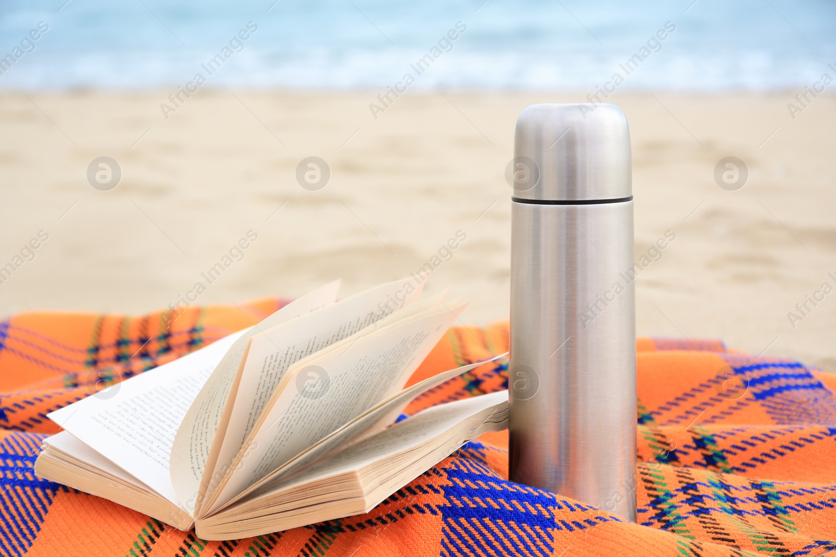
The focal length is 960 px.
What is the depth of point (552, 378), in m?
0.554
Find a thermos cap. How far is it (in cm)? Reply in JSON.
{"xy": [571, 153], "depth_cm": 52.6}
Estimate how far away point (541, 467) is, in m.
0.573
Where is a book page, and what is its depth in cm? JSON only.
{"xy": [356, 430], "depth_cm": 59.4}
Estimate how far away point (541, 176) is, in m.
0.535
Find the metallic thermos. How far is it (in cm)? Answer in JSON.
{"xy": [572, 307], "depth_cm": 54.4}
